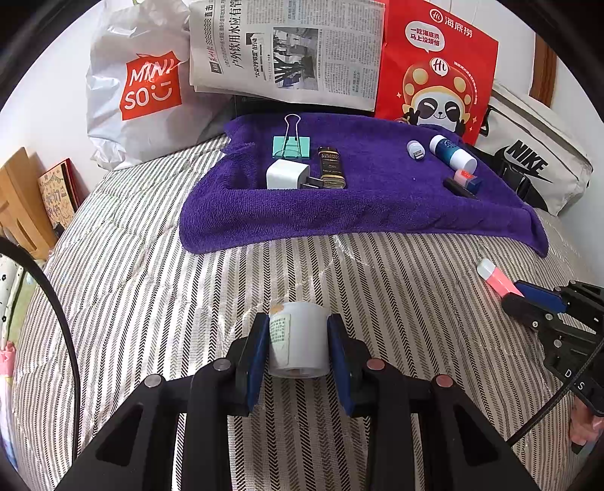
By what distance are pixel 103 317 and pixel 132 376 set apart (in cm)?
5.6

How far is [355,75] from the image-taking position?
245mm

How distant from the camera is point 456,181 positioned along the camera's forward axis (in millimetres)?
218

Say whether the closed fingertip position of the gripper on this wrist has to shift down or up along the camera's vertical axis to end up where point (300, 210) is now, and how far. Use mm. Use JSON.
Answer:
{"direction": "up", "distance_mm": 68}

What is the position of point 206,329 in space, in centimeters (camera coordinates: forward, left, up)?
(12.3, 5.3, -3.9)

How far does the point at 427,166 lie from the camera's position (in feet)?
0.843

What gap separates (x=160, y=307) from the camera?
130 mm

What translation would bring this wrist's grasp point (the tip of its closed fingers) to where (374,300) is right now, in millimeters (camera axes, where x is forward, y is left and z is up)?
(7, -48, 11)

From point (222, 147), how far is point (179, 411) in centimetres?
31.1

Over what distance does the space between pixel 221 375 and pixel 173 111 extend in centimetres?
30.0

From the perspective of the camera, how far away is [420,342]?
11.9cm

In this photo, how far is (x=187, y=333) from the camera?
0.120m

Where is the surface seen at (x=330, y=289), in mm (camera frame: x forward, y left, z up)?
(142, -20, -17)

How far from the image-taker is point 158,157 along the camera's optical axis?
269mm

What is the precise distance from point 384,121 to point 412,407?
35.0 cm

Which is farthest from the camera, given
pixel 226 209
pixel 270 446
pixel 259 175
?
pixel 259 175

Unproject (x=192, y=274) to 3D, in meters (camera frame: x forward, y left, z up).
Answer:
(0.147, 0.072, -0.008)

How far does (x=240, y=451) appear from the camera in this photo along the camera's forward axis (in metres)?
0.081

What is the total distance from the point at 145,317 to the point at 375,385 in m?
0.136

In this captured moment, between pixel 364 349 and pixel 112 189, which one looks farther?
pixel 112 189

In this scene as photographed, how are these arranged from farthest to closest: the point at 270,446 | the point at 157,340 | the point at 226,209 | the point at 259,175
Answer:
the point at 259,175, the point at 226,209, the point at 157,340, the point at 270,446

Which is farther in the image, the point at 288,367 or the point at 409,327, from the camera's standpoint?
the point at 409,327

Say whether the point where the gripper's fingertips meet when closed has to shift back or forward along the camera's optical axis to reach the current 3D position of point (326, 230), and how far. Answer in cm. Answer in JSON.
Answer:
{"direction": "forward", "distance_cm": 3.7}

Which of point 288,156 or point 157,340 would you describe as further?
point 288,156

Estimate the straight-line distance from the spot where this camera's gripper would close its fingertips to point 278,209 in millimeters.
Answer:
71

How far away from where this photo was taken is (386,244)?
16.7cm

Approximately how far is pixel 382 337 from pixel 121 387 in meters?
0.159
